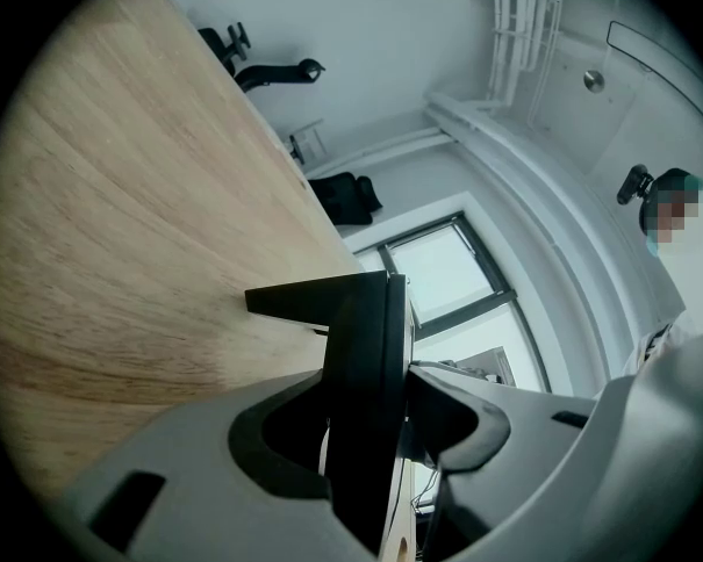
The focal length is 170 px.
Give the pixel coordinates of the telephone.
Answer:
[360,332]

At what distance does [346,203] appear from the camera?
1.38 metres

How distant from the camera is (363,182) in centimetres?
144.5

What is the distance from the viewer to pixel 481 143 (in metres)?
1.06

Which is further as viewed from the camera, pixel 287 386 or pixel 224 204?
pixel 224 204

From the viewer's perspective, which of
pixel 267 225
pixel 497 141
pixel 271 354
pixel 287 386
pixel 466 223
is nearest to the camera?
pixel 287 386

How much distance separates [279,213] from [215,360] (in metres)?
0.19

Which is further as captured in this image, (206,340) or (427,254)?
(427,254)

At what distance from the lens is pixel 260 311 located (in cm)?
10.9

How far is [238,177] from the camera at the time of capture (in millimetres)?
151

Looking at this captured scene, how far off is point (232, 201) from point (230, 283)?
3.18 inches

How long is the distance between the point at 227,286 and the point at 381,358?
0.11m

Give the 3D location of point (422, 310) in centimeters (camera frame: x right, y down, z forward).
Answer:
(61.0, 25.7, 143.3)

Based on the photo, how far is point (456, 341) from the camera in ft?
4.19

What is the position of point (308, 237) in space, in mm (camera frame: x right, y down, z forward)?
(-73, -74, 292)

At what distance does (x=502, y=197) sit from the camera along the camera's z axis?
1.16 meters

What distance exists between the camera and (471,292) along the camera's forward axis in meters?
1.33

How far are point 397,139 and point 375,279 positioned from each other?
2.04m
